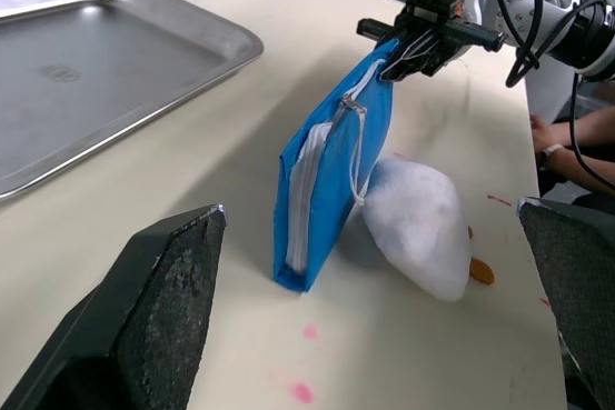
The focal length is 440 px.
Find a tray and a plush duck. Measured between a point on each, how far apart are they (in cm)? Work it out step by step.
Tray: pixel (88, 72), depth ≈ 33.2 cm
Plush duck: pixel (417, 223), depth ≈ 22.7 cm
Gap across the image ≈ 25.3 cm
Depth gap = 33.2 - 22.7 = 10.5 cm
Distance = sqrt(gap across the image^2 + depth gap^2) = sqrt(25.3^2 + 10.5^2) = 27.4 cm
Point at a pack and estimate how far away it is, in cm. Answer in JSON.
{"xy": [334, 172], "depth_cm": 21.1}
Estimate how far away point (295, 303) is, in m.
0.22
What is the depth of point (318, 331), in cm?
21.2
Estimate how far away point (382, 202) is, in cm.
23.4
